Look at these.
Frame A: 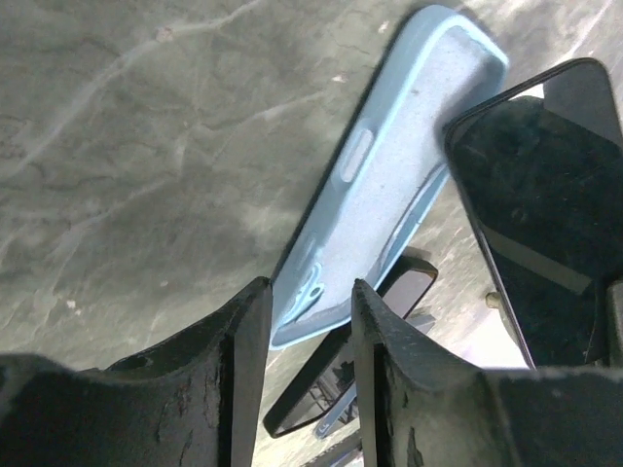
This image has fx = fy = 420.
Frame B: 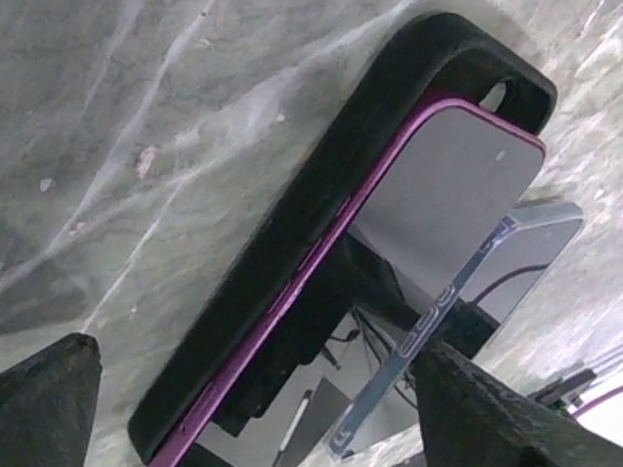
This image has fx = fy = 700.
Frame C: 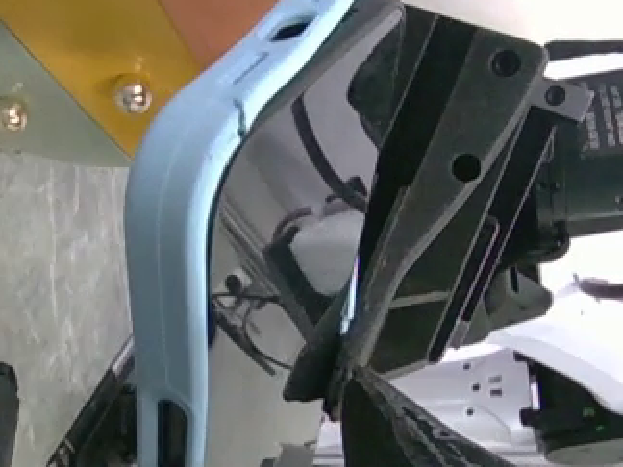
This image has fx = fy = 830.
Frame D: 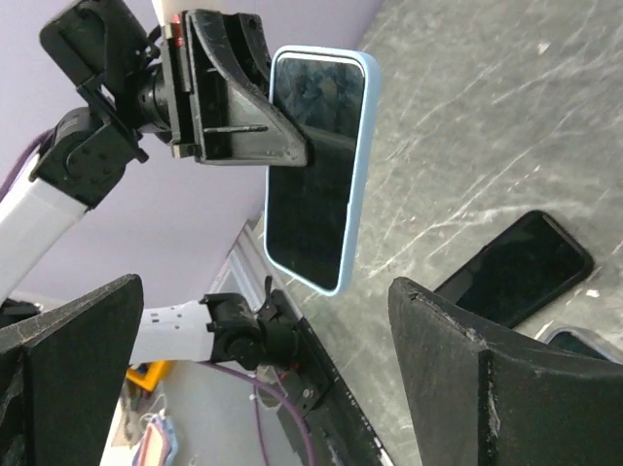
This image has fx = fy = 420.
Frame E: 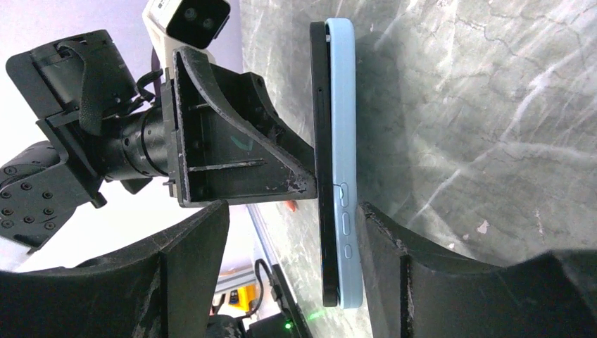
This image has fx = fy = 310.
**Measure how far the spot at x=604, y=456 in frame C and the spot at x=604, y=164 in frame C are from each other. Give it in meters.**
0.309m

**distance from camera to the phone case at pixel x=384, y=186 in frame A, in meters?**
0.183m

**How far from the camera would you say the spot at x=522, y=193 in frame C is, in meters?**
0.268m

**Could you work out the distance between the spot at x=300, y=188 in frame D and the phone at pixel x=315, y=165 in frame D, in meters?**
0.021m

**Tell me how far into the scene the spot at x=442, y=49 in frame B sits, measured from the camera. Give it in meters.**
0.152m

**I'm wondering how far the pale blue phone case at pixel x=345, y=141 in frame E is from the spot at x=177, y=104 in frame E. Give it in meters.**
0.111m

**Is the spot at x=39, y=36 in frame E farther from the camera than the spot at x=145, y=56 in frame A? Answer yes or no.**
yes

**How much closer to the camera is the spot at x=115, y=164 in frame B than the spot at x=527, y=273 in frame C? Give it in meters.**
0.274m

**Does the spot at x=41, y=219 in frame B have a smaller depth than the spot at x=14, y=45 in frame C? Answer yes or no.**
yes

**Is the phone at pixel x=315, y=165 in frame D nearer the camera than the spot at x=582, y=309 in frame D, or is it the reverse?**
the phone at pixel x=315, y=165 in frame D

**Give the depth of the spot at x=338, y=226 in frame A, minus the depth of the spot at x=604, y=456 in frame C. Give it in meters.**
-0.390m

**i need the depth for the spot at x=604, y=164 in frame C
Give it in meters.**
0.326m

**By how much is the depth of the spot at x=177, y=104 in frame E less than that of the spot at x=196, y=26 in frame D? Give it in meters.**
0.070m

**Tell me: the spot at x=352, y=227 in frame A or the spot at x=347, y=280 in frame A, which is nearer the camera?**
the spot at x=352, y=227 in frame A

